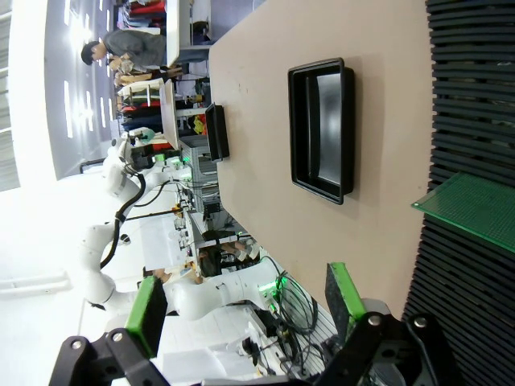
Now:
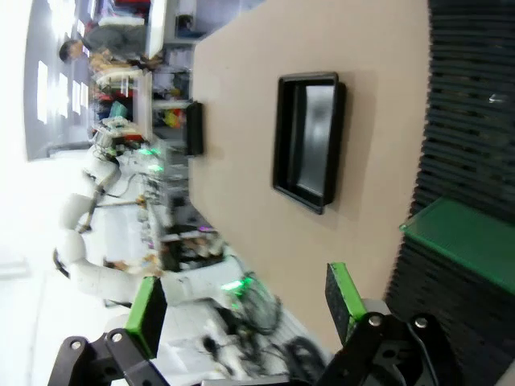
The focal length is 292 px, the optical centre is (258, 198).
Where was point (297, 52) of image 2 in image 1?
[304, 44]
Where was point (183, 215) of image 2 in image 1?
[220, 221]
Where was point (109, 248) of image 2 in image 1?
[147, 257]
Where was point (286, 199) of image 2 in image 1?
[309, 193]
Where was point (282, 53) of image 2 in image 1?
[290, 47]
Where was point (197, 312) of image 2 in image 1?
[238, 316]
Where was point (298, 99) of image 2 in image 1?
[309, 90]
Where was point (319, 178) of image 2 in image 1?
[337, 168]
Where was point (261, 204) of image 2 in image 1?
[287, 201]
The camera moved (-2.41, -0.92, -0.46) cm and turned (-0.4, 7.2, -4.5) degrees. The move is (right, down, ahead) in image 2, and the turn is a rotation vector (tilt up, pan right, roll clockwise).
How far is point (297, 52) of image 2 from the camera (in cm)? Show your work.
In image 1: (304, 44)
Lens distortion: too large to triangulate
Depth ≈ 43.8 cm
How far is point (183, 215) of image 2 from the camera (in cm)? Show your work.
In image 1: (220, 221)
Lens distortion: small
Without the rotation = (220, 221) rotated by (0.4, -7.2, 4.5) degrees = (180, 215)
Parallax in x = 180 - 183 = -3 px, too small to triangulate
Depth ≈ 320.6 cm
